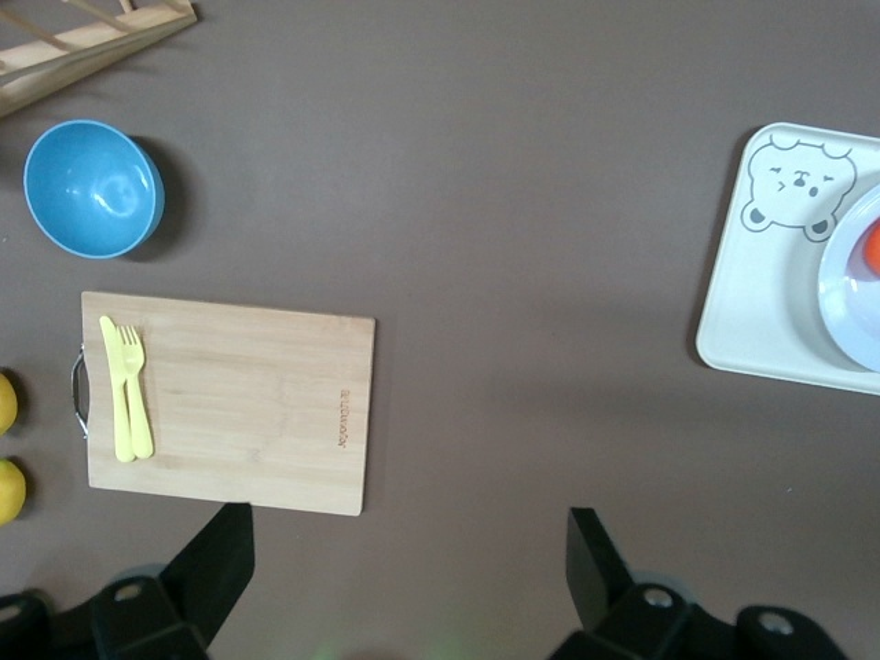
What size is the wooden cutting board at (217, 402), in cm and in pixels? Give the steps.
Actual size ≈ 32.6 cm
Edge pixels: (89, 390), (367, 417)
Size in pixels = √((367 - 89)² + (417 - 390)²) = 279 px
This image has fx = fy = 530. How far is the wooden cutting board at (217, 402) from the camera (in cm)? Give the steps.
Distance = focal length · actual size / size in pixels = 530 · 32.6 / 279 = 61.9 cm
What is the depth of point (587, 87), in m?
0.552
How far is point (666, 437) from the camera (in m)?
0.621
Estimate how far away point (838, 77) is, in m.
0.545
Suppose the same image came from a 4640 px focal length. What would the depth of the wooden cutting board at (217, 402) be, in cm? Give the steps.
Distance = focal length · actual size / size in pixels = 4640 · 32.6 / 279 = 542.2 cm
